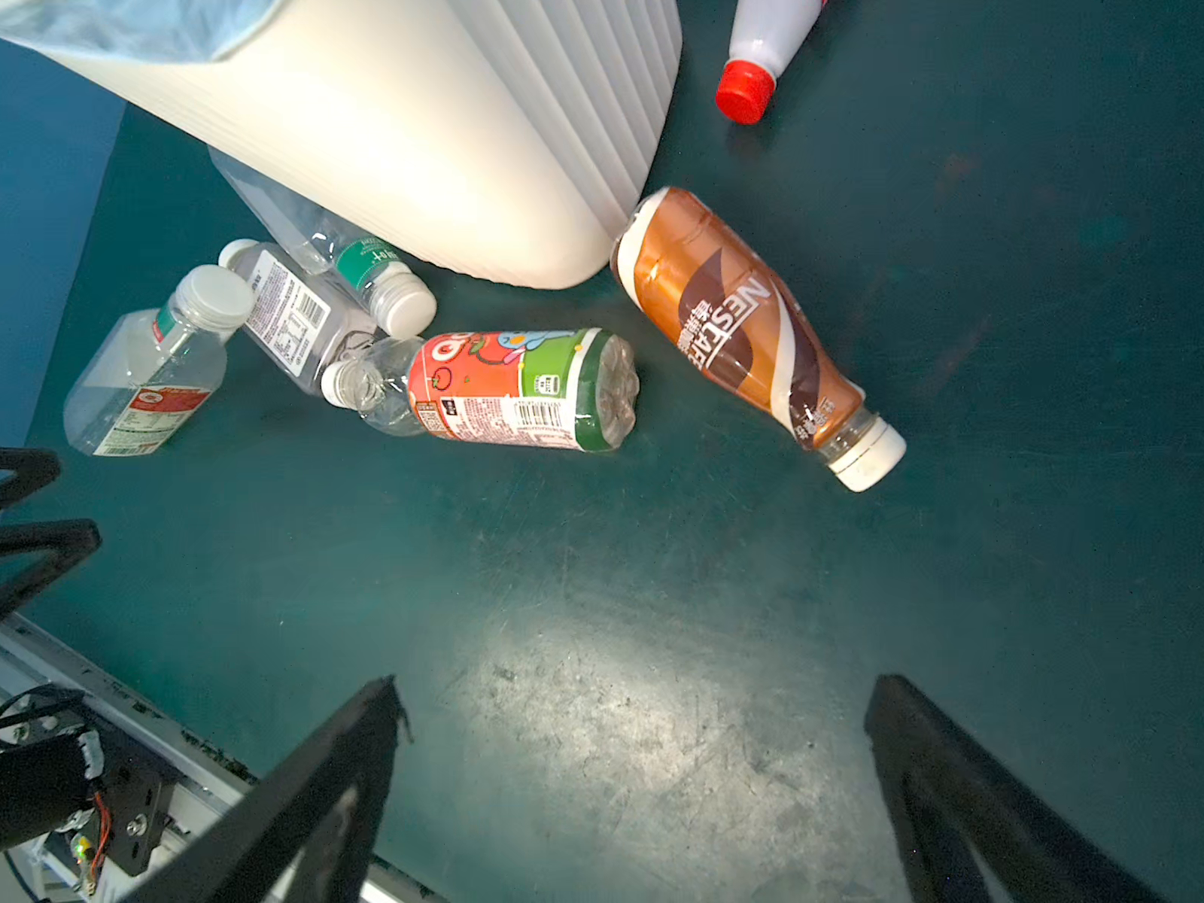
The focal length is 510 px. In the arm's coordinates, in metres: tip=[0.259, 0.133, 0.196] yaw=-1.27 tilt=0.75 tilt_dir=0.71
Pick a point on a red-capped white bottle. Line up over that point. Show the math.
Red-capped white bottle: pixel (759, 67)
Spot straight below the gripper: (743, 592)
Offset right in the image ~ 0.027 m
Offset up in the image ~ 0.261 m
Image right, in the arm's axes = (cos(yaw), sin(yaw)) = (cos(-1.27), sin(-1.27)) = (0.296, -0.955)
Image up, in the arm's axes = (-sin(yaw), cos(yaw)) = (0.955, 0.296)
Move = offset right * image right + offset up * image up = 0.027 * (0.296, -0.955) + 0.261 * (0.955, 0.296) = (0.257, 0.051) m
Goal = tip + move = (0.259, 0.133) + (0.257, 0.051) = (0.516, 0.184) m
Length of the move = sqrt(0.257**2 + 0.051**2) = 0.262 m
Lined up before moving (within 0.02 m)? 0.262 >= 0.02, so no
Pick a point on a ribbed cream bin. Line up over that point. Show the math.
Ribbed cream bin: pixel (463, 120)
Spot straight below the gripper: (743, 592)
Offset right in the image ~ -0.072 m
Offset up in the image ~ 0.166 m
Image right, in the arm's axes = (cos(yaw), sin(yaw)) = (cos(-1.27), sin(-1.27)) = (0.296, -0.955)
Image up, in the arm's axes = (-sin(yaw), cos(yaw)) = (0.955, 0.296)
Move = offset right * image right + offset up * image up = -0.072 * (0.296, -0.955) + 0.166 * (0.955, 0.296) = (0.137, 0.118) m
Goal = tip + move = (0.259, 0.133) + (0.137, 0.118) = (0.396, 0.251) m
Length of the move = sqrt(0.137**2 + 0.118**2) = 0.181 m
Lined up before moving (within 0.02 m)? 0.181 >= 0.02, so no
